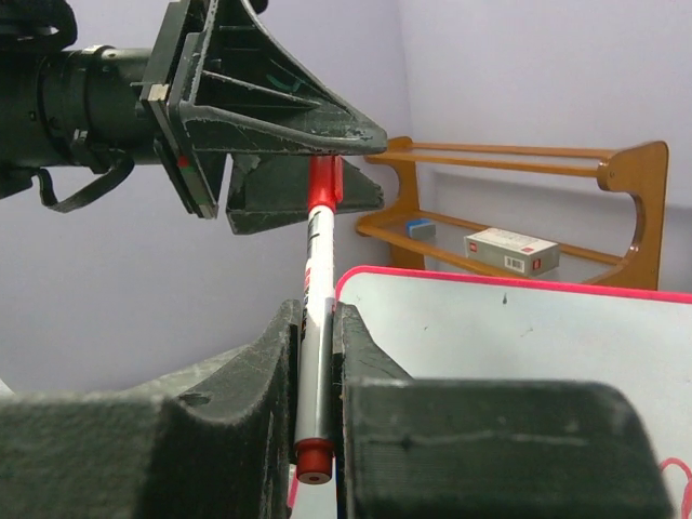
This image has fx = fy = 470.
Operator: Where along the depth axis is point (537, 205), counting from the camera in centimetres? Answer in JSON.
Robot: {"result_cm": 73.3}
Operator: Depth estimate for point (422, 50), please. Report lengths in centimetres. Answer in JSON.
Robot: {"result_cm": 85.7}
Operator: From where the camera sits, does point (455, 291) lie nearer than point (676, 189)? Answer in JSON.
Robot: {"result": true}
